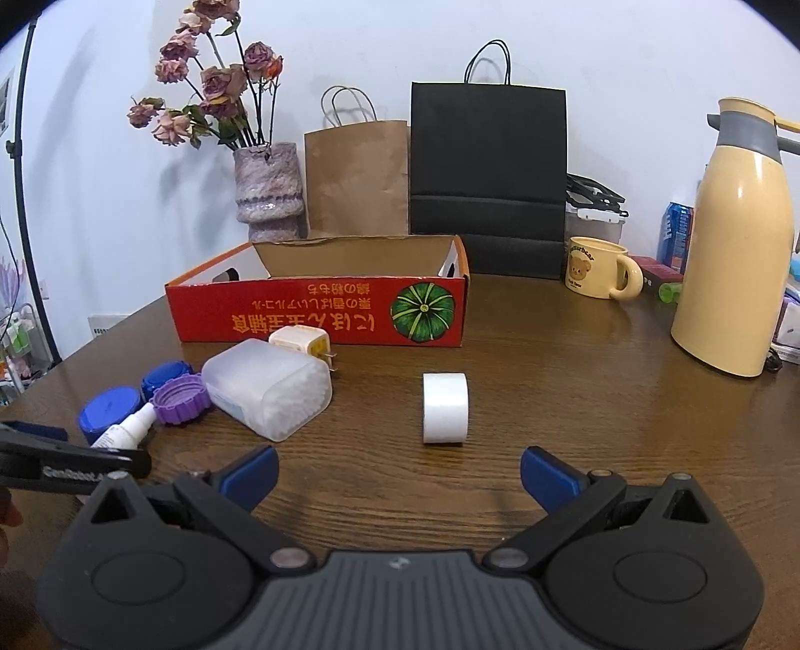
Would a ruler show the white tape roll as wider than 1 centimeter?
[A] No
[B] Yes
B
Let me know the depth of the yellow mug.
[A] 47 centimeters
[B] 24 centimeters
A
For the log: distance between the yellow mug near x=598, y=265 and the white tape roll near x=445, y=400?
[A] 22 centimeters
[B] 40 centimeters
B
How much does the white tape roll measure along its longest side?
[A] 4 centimeters
[B] 1 centimeter
[C] 2 centimeters
A
Compute the depth of the brown paper bag in camera coordinates.
[A] 59 centimeters
[B] 41 centimeters
A
